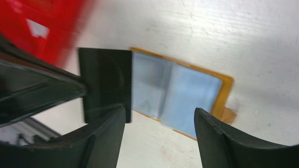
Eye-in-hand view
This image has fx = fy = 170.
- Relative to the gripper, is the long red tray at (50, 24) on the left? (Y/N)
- Y
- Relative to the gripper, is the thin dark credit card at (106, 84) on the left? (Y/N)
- Y
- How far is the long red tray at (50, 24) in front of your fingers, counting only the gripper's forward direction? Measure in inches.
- 6.7 in
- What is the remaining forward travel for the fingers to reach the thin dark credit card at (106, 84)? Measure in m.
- 0.034 m
